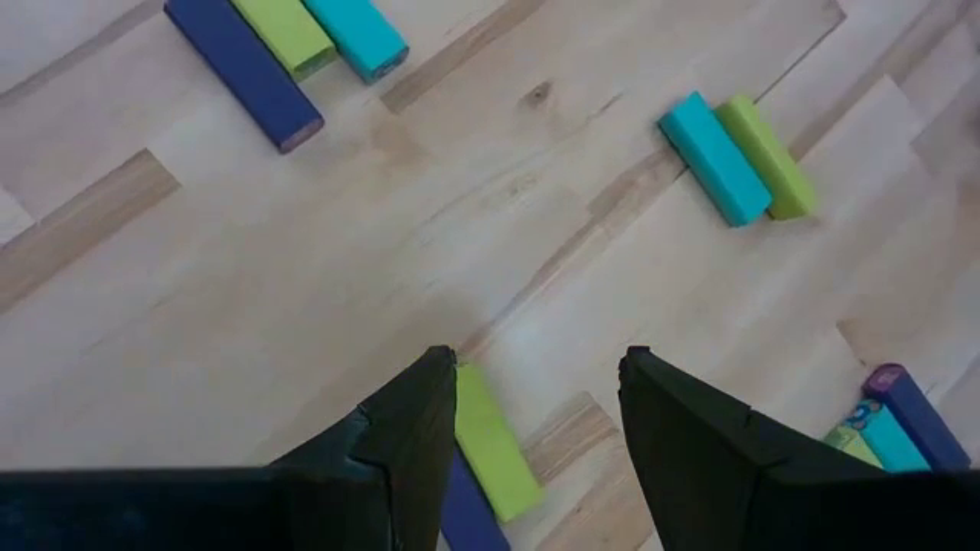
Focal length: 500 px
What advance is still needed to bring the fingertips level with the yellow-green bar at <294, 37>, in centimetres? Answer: Close to 14.8 cm.
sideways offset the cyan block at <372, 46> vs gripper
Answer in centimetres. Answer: It's 6.7 cm left.
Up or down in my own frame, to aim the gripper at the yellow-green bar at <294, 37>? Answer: It's up.
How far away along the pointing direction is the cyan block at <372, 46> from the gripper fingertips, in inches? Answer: About 6.1 in.
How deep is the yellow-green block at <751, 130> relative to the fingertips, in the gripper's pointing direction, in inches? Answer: Still 7.1 in.
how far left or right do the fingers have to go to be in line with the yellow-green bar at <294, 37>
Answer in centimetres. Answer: My estimate is 10.0 cm left.
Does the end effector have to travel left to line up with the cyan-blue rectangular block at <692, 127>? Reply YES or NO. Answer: NO
